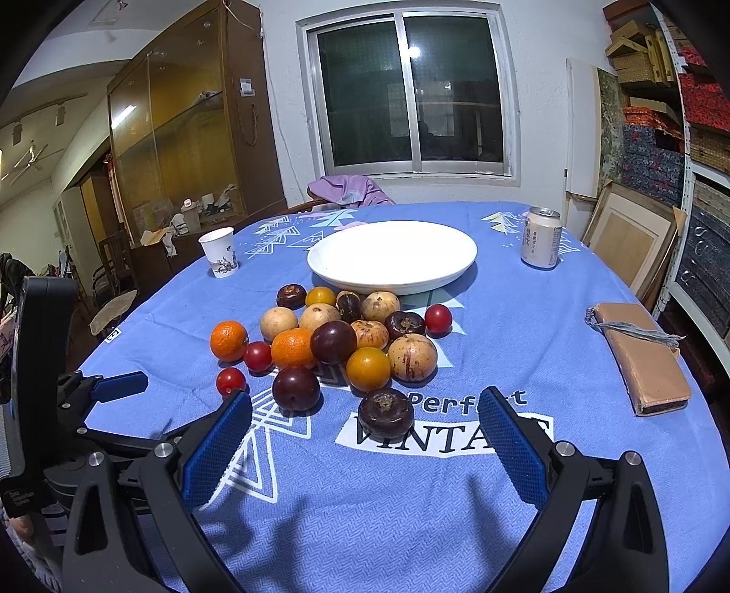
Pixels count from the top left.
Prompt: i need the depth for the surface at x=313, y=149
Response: 144.4 centimetres.

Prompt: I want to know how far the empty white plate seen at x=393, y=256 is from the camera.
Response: 45.8 centimetres.

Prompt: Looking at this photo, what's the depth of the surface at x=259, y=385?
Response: 25.8 centimetres.

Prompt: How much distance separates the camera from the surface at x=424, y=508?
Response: 13.6 centimetres.

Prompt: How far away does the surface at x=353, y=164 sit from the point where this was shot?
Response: 157.9 centimetres.

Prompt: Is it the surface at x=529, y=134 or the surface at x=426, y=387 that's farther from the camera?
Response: The surface at x=529, y=134.

